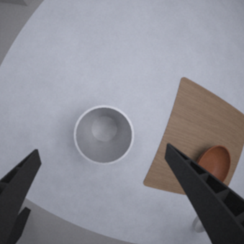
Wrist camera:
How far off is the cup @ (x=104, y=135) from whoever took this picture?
It's about 12.2 in away.
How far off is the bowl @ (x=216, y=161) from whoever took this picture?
It's about 13.6 in away.
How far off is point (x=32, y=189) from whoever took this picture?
It's about 11.7 in away.
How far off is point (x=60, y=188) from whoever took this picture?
It's about 12.1 in away.
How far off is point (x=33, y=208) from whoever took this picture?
It's about 37.3 in away.
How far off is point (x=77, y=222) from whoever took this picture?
It's about 12.4 in away.
